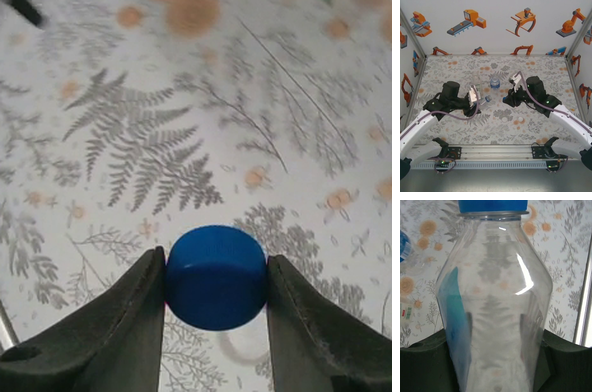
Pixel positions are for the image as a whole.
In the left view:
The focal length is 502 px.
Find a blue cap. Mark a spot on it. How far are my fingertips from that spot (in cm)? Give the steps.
Where the fingertips would meet: at (217, 264), depth ≈ 14.9 cm
Blue cap: at (218, 276), depth ≈ 13.4 cm
Ahead = object depth - fingertip depth = 13.4 - 14.9 = -1.5 cm
Right of the fingertips ≈ 0.1 cm
Down from the fingertips ≈ 0.1 cm
Total distance = sqrt(ahead^2 + right^2 + down^2) = sqrt((-1.5)^2 + 0.1^2 + 0.1^2) = 1.5 cm
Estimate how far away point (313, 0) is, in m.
0.395
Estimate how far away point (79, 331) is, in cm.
8.6
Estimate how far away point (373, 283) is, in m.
0.336
